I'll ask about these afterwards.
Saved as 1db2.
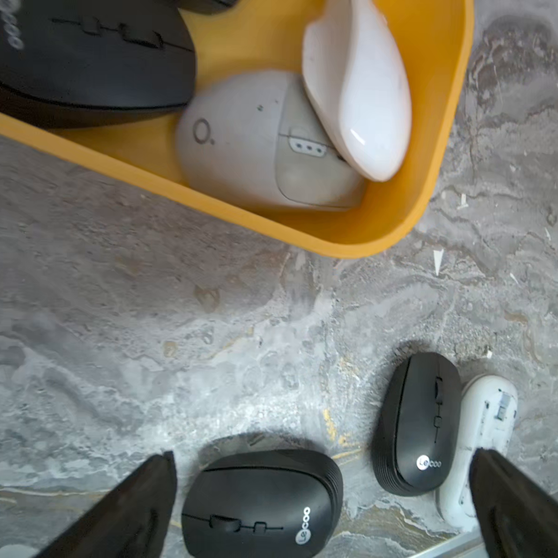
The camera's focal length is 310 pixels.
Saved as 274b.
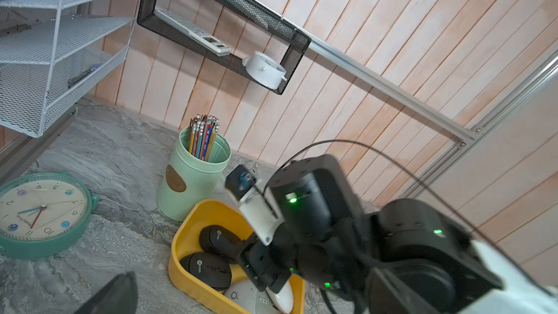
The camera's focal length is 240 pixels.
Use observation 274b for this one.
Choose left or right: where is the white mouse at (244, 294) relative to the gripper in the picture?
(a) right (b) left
b
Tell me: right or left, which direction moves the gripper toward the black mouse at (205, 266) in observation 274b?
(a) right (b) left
b
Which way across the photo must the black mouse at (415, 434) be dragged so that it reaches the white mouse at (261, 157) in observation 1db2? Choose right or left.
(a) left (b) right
a
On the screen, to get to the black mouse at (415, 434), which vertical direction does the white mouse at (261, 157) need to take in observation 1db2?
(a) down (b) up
a
